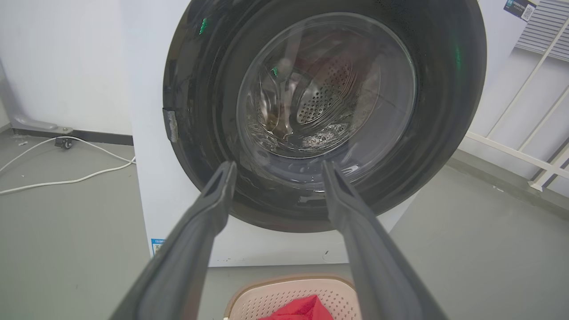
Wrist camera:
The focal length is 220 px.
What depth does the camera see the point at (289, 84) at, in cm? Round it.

38 cm

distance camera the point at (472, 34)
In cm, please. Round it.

29 cm

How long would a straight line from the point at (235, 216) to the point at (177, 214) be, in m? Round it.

0.13 m

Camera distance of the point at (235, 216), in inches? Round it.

17 in

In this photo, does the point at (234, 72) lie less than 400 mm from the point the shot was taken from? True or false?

True

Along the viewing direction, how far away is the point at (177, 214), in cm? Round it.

45 cm

